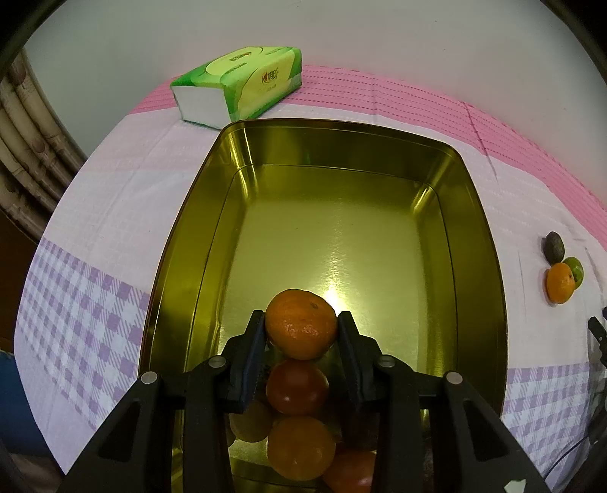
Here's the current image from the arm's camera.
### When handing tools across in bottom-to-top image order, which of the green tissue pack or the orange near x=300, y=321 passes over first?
the orange

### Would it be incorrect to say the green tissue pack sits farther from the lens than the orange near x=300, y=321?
no

